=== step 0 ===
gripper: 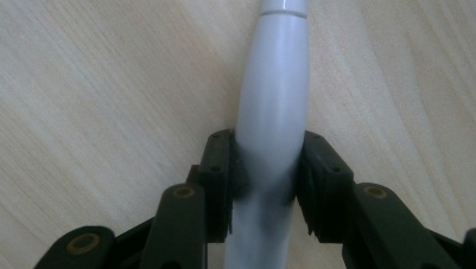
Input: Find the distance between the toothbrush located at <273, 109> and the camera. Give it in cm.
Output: 8.0 centimeters
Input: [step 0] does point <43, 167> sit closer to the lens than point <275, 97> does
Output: Nope
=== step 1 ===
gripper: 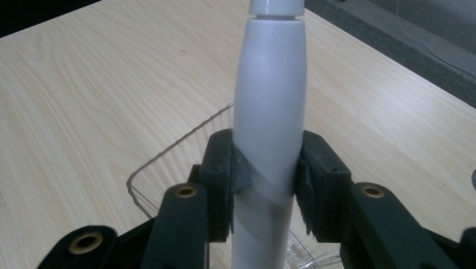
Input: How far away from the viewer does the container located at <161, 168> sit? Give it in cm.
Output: 25.2 centimeters
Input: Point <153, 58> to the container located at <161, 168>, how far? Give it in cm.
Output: 15.3 centimeters
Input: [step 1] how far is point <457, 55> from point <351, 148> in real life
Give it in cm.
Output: 146.3 centimeters
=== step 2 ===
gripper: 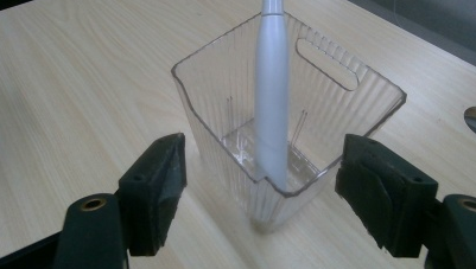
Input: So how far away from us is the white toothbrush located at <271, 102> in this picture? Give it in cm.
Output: 17.3 centimeters
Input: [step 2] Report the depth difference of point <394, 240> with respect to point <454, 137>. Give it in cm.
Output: -19.3 centimeters
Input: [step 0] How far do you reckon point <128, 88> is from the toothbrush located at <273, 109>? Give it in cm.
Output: 6.1 centimeters
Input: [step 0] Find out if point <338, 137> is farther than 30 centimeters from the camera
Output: Nope
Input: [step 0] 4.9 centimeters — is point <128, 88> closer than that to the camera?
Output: Nope
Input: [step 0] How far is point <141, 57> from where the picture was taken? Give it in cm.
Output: 10.1 centimeters
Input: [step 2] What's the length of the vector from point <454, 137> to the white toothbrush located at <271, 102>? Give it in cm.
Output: 22.4 centimeters
